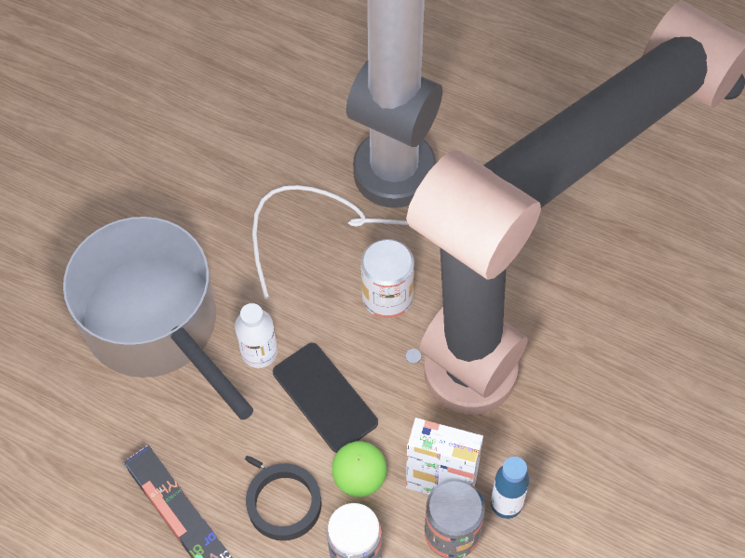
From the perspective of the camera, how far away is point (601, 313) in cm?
193.4

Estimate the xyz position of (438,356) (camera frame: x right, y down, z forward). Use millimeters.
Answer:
(88, 104, 1793)

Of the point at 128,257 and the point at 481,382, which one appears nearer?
the point at 481,382

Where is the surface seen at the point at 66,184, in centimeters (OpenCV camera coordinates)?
(-46.9, -14.5, 205.1)

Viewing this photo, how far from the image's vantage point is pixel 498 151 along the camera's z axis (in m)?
2.069

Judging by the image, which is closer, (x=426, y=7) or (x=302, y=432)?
(x=302, y=432)

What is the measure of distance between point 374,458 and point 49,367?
49.6cm

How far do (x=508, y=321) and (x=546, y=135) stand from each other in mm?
472

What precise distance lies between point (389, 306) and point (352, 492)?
0.280m

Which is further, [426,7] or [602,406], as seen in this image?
[426,7]

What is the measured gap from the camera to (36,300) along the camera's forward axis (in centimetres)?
195.7

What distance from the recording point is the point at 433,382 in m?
1.848

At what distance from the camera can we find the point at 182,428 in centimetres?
185.9

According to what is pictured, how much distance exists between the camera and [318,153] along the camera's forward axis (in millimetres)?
2071

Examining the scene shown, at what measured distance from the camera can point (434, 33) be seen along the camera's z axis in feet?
7.146

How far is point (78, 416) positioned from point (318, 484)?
357mm

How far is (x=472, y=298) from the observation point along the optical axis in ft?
5.156
